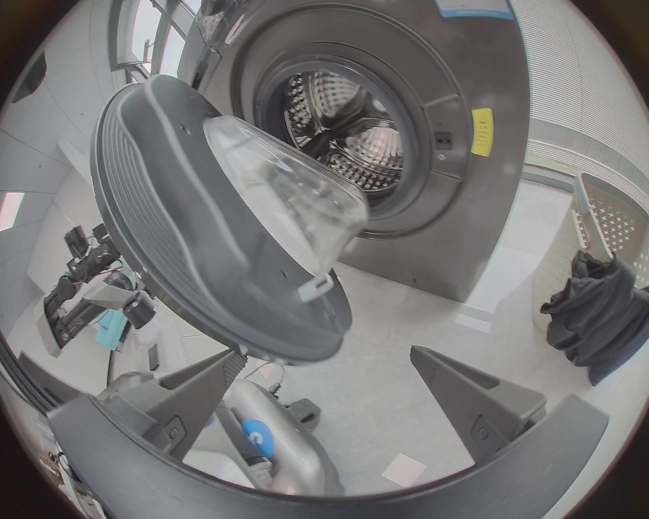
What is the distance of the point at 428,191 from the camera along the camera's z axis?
22.5cm

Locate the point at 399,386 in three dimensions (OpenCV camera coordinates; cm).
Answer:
(20.3, 34.5, 39.3)

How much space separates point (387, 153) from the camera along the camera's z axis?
47.2cm

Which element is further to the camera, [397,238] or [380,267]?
[380,267]

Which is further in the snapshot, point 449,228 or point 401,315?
point 401,315

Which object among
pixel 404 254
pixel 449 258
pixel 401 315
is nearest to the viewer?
pixel 449 258

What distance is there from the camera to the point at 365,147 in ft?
1.683

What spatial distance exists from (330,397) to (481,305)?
0.529 m

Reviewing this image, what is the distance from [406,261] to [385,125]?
0.396m

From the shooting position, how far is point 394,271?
1.646 ft

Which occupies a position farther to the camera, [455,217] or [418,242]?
[418,242]

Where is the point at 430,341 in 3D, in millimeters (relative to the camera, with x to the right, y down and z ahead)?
(298, 231, 424)

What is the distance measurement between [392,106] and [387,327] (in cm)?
53.6

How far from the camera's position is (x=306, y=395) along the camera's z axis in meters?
0.483

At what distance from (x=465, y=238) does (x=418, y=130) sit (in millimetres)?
192

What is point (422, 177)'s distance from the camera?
0.213 meters

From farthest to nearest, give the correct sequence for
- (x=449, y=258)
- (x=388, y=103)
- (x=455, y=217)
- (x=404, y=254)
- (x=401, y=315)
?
(x=401, y=315) > (x=404, y=254) > (x=449, y=258) > (x=455, y=217) > (x=388, y=103)

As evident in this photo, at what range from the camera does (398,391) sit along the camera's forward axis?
0.388 metres

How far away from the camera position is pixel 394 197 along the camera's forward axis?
271 mm

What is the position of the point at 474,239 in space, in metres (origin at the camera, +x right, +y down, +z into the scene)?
(0.249, -0.033, 0.239)

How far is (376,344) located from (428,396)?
21.0 cm

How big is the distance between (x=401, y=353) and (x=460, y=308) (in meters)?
0.218

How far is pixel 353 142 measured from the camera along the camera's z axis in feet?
1.745
